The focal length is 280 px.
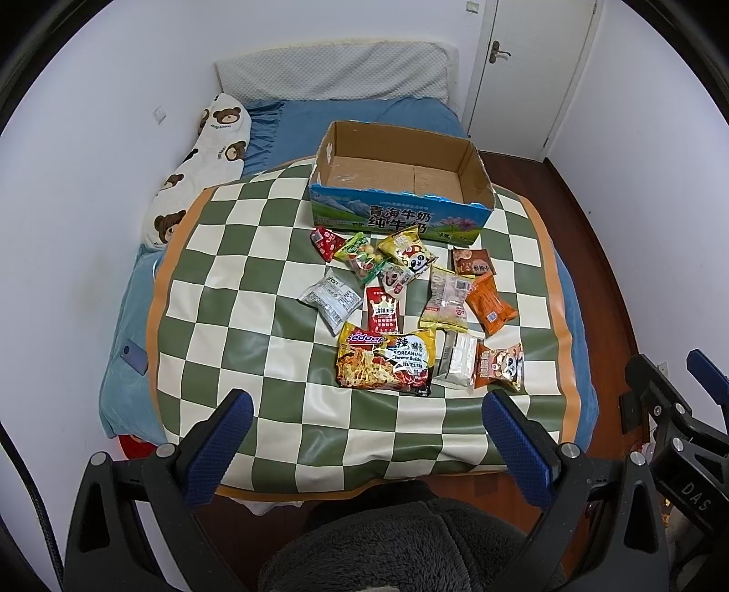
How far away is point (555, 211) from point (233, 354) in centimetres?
197.6

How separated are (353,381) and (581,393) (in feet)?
1.491

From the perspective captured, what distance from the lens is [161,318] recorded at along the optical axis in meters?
0.404

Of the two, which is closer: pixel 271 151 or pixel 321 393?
pixel 321 393

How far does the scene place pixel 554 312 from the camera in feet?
1.597

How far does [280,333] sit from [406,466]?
0.957 ft

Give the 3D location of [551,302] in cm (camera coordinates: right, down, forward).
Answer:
(39.0, -1.4, 49.6)

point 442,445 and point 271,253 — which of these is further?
point 271,253

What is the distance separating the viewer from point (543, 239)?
1.826ft

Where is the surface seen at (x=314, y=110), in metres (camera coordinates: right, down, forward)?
(-0.243, -0.944, 1.072)

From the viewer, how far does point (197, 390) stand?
377mm

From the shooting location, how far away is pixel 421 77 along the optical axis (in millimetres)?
1135

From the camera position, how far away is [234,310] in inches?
17.20

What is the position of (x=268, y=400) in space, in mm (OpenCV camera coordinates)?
(-147, 140, 391)

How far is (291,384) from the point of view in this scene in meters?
0.408

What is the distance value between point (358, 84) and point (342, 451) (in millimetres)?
1657

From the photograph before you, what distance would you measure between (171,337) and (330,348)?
281 millimetres

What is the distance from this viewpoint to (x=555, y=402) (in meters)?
0.400

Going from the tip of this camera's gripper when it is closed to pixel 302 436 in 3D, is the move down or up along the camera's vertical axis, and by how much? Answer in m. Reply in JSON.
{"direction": "down", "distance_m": 0.155}

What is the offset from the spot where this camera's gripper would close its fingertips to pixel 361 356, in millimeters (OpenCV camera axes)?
(-6, 38, 291)

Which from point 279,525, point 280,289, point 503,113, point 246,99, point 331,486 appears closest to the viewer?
point 331,486

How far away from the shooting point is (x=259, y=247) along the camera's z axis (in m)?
0.488

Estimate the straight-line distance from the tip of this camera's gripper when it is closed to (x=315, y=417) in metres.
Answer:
0.300

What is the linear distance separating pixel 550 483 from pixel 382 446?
35.8cm

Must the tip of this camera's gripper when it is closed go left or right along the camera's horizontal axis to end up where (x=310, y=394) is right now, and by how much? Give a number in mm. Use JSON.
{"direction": "left", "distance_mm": 83}

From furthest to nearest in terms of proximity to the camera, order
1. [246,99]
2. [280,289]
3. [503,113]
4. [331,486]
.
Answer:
[503,113] → [246,99] → [280,289] → [331,486]

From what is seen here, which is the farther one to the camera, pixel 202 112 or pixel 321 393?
pixel 202 112
